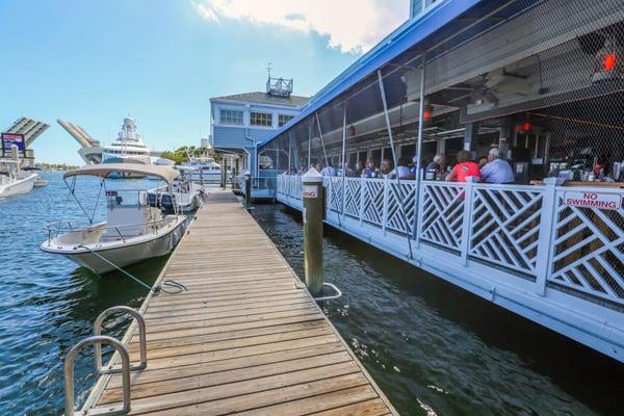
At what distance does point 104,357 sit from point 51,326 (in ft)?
5.15

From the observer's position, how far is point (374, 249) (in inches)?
297

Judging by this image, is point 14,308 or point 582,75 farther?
point 14,308

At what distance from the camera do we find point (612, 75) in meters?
3.46

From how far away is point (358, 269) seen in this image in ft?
20.5

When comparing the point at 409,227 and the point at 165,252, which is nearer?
the point at 409,227

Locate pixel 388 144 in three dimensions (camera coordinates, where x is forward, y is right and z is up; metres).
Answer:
(11.64, 2.89, 2.42)

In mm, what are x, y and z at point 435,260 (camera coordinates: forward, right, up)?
(4324, 1732, -738)

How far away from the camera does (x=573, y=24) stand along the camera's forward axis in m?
3.21

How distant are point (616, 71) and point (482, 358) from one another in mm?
3488

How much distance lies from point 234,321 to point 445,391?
214 centimetres

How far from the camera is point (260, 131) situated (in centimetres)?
1972

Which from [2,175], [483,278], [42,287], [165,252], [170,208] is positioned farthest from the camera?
[2,175]

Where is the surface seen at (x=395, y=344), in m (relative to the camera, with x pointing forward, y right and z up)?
(3.64, 0.99, -1.62)

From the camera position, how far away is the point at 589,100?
4148 millimetres

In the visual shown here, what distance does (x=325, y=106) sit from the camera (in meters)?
7.19

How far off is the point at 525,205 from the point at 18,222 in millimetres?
17228

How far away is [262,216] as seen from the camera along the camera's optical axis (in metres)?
13.0

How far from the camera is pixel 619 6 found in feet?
9.31

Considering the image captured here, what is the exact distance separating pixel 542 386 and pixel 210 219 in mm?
8805

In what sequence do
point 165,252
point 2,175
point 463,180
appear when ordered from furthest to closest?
1. point 2,175
2. point 165,252
3. point 463,180

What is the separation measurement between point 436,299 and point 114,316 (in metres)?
4.99

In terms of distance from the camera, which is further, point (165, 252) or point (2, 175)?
point (2, 175)
